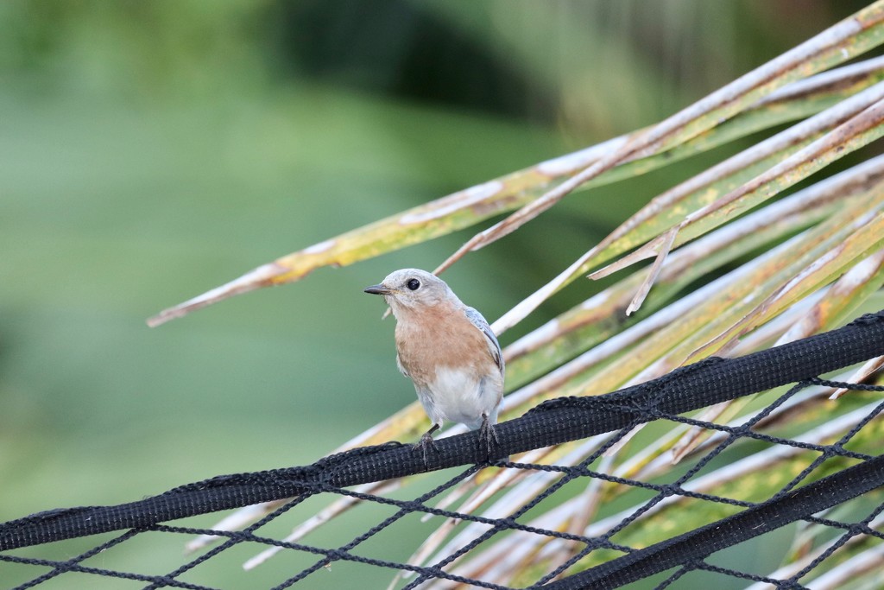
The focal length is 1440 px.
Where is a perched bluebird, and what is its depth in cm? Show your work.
Position in the image: (445, 353)
Endpoints: (404, 269), (490, 450)
Size in the image = sqrt((490 - 404)**2 + (450 - 269)**2) = 200 px
True size ~ 11.5 cm
Depth = focal length * true size / size in the image = 1440 * 11.5 / 200 = 82.8 cm
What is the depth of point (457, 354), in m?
0.817
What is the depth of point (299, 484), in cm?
64.3
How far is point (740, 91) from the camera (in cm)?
66.3
